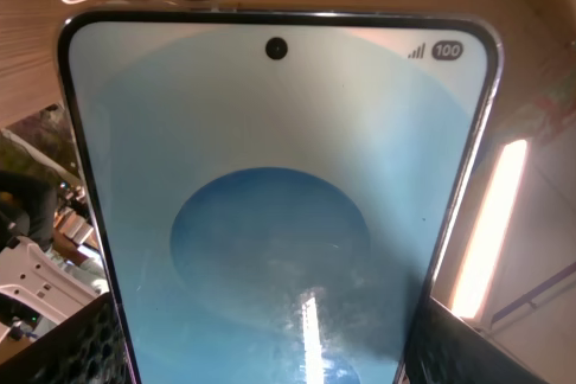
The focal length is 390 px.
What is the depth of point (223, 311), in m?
0.08
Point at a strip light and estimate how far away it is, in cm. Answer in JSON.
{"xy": [486, 240], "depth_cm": 188.5}
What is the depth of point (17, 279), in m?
0.44
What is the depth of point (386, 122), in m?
0.06
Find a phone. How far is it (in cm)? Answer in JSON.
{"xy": [279, 126], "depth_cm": 6.5}
